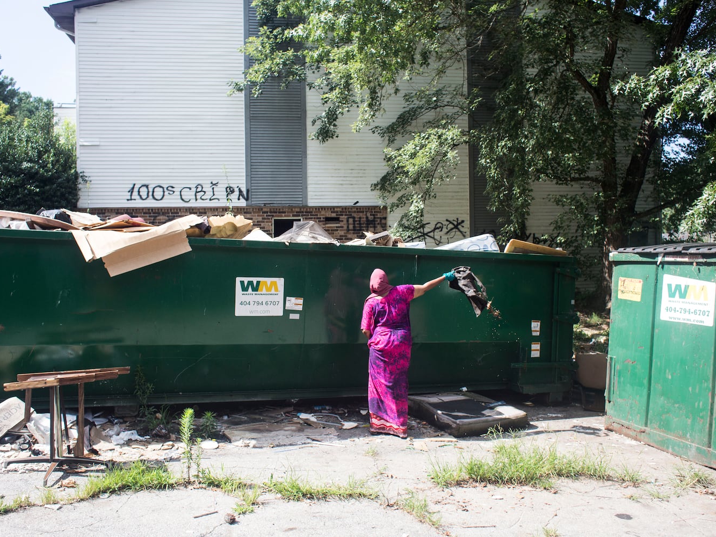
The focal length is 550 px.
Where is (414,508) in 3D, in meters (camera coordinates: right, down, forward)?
(0.34, 1.42, 3.26)

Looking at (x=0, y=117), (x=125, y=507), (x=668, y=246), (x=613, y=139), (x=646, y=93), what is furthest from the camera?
(x=0, y=117)

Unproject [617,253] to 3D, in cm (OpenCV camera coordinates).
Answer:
(238, -14, 509)

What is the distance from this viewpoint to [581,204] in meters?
8.87

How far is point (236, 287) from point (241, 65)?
8.53 metres

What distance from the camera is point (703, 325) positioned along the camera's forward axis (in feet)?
13.7

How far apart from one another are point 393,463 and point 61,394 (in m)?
2.37

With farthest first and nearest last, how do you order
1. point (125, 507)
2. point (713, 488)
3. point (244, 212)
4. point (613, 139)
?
point (244, 212) > point (613, 139) > point (713, 488) > point (125, 507)

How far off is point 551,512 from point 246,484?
1.90 meters

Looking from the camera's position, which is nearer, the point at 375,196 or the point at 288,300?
the point at 288,300

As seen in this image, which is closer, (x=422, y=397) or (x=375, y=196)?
(x=422, y=397)

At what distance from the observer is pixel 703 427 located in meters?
4.13

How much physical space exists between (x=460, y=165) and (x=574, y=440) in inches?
329

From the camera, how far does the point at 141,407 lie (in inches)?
186

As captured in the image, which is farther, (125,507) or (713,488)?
(713,488)

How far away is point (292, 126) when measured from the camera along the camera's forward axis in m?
12.1

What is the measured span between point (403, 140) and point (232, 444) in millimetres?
8904

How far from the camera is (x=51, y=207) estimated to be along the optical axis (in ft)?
36.3

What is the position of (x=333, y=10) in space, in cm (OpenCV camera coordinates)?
(-39, -404, 864)

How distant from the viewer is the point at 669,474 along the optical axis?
403 cm

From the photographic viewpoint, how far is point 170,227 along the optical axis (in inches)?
179

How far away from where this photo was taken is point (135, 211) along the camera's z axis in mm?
11659

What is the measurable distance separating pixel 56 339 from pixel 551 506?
3.84m
